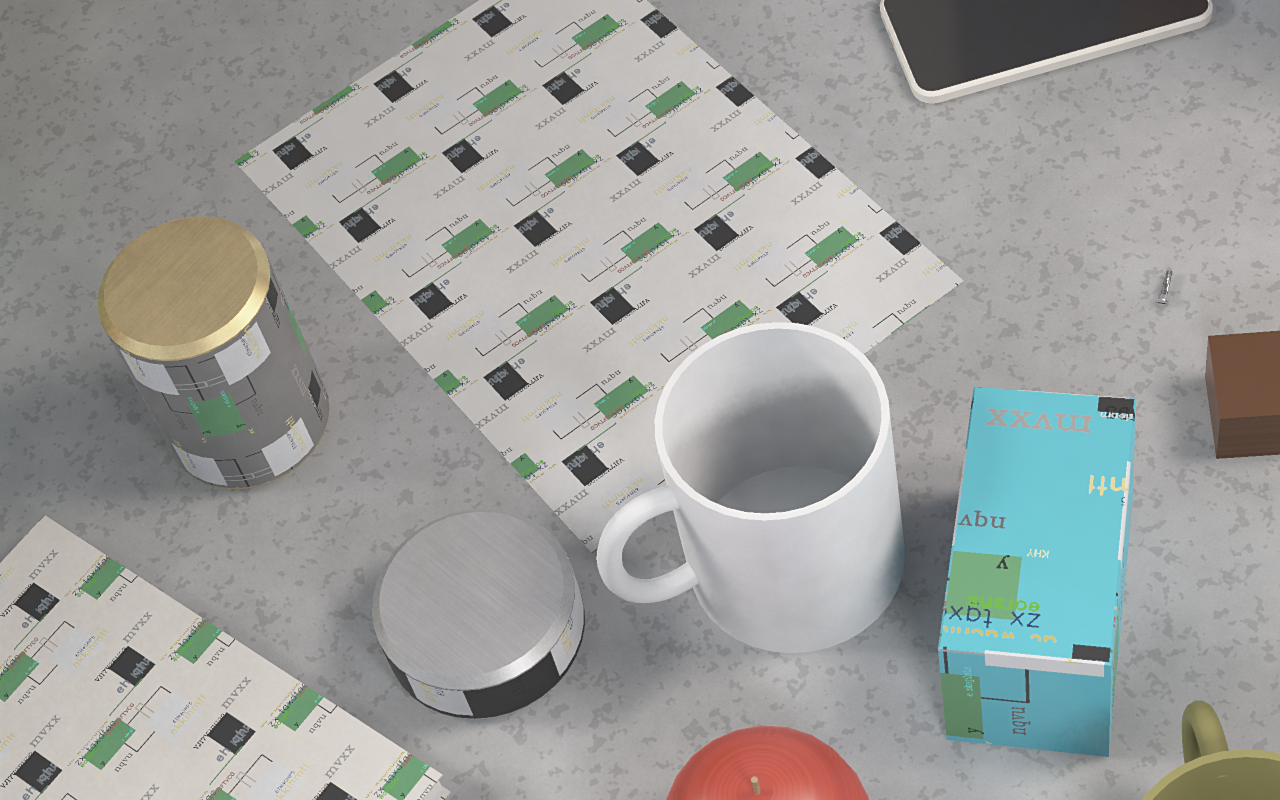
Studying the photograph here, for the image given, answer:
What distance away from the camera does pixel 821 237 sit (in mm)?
1145

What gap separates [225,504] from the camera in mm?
1110

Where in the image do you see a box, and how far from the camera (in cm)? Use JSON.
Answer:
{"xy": [1038, 571], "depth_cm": 94.4}

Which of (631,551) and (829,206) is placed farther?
(829,206)

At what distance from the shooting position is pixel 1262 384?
103.2 centimetres

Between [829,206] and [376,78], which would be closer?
[829,206]

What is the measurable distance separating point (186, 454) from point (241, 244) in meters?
0.106

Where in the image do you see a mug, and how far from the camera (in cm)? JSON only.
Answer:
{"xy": [773, 455], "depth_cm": 106.5}

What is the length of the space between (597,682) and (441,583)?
3.01 inches

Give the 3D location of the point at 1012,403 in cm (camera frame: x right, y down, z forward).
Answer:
(14.7, 0.1, 98.7)

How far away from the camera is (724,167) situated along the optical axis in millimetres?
1175

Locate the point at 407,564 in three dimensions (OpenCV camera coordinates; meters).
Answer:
(-0.097, 0.068, 1.038)

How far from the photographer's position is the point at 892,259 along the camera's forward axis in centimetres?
113.2

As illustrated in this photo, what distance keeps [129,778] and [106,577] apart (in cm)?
9.8

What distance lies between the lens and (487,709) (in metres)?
1.021

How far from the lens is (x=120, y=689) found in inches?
41.16

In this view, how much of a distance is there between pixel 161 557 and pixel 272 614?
0.204 ft

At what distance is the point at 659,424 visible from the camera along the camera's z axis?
972 millimetres
